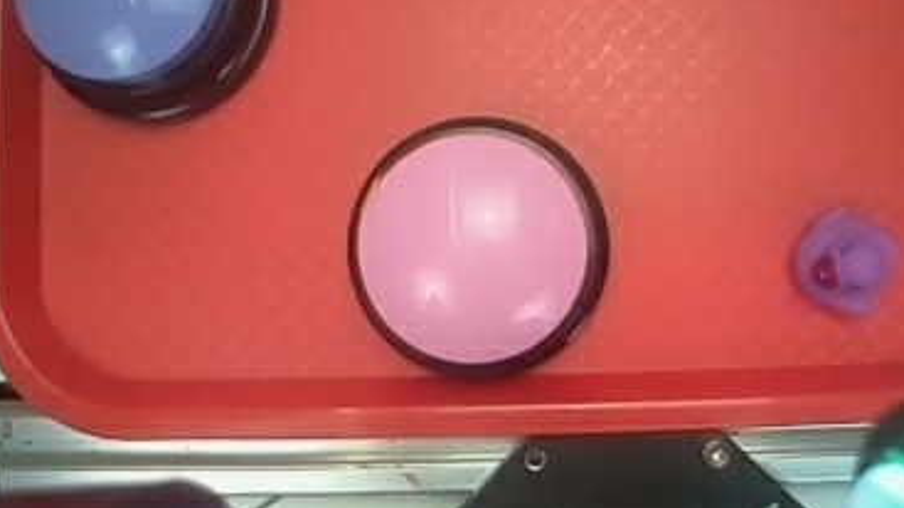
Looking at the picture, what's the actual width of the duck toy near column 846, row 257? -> about 3.3 centimeters
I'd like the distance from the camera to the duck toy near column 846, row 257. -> about 26.8 centimeters
